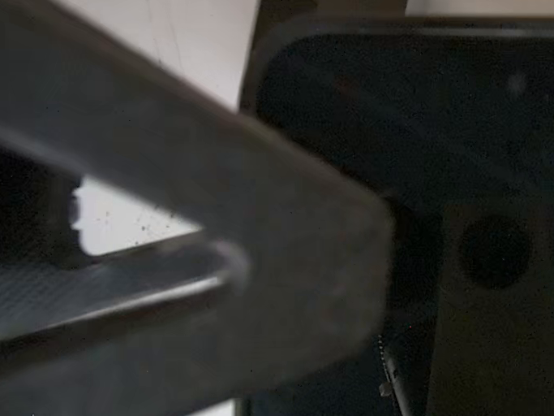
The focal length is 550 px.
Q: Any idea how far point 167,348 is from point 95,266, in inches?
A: 2.8
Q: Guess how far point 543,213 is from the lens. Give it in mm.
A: 78
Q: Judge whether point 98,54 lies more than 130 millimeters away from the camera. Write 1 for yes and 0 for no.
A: 0
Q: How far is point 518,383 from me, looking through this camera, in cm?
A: 7.8
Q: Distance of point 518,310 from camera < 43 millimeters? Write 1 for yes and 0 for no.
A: 0
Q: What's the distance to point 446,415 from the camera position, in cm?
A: 8.2
